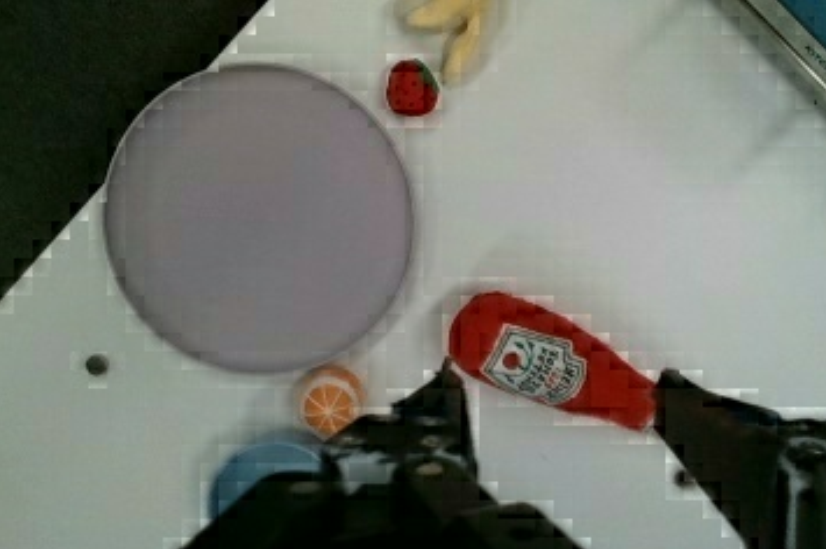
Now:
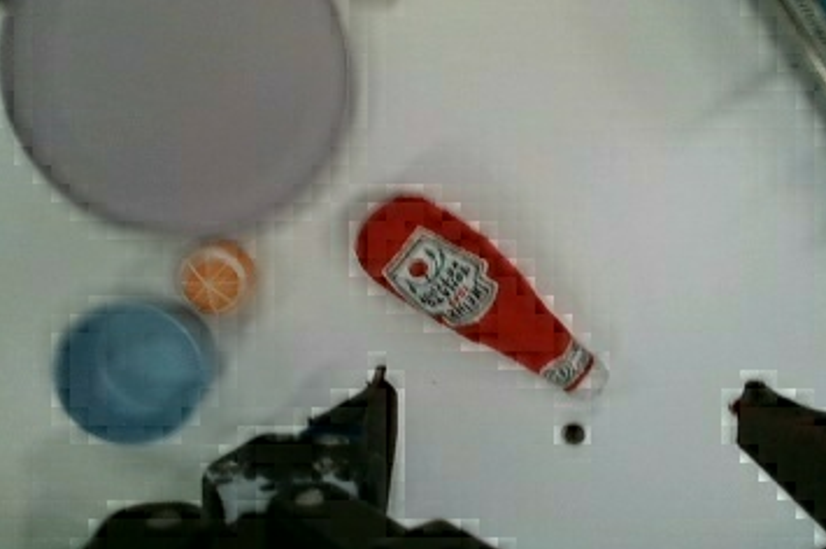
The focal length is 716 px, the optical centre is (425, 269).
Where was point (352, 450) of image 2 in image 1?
on the gripper
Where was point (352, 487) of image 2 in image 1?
on the gripper
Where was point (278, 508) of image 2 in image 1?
on the gripper
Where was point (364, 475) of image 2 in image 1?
on the gripper
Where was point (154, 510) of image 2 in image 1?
on the gripper
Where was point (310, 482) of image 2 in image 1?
on the gripper
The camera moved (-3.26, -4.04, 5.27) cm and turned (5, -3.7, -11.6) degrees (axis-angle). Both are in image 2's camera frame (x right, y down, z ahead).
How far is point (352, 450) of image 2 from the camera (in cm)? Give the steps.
Same point in image 1: it moves with the camera, so can't triangulate
Depth by eye ≈ 11.9 cm
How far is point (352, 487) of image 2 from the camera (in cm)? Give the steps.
Same point in image 1: it moves with the camera, so can't triangulate
Depth by eye ≈ 10.8 cm
